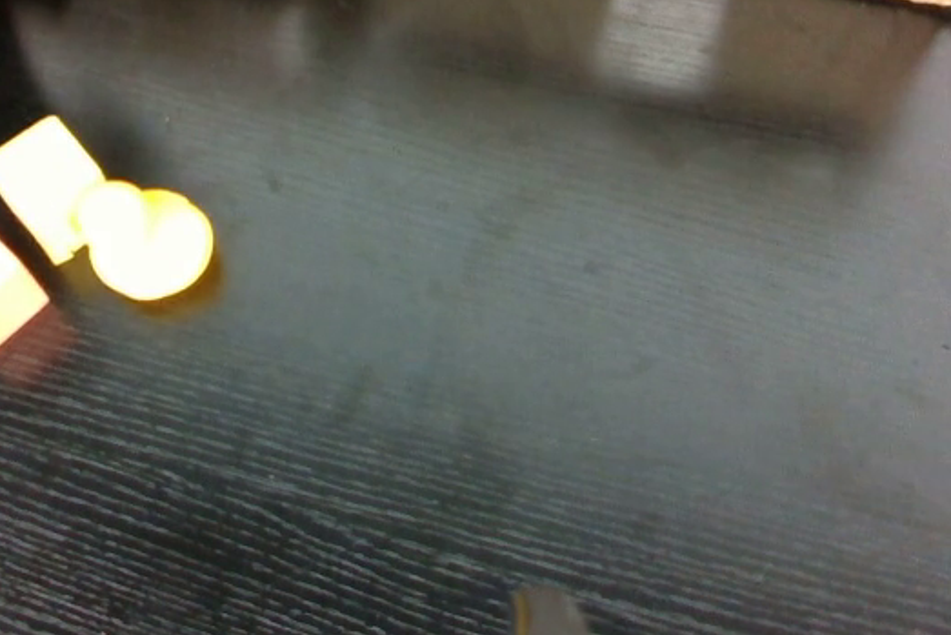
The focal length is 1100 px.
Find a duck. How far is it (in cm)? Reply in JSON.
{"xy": [146, 239], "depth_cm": 43.8}
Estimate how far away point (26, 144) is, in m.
0.445
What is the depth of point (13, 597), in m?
0.412
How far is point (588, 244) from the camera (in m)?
0.462
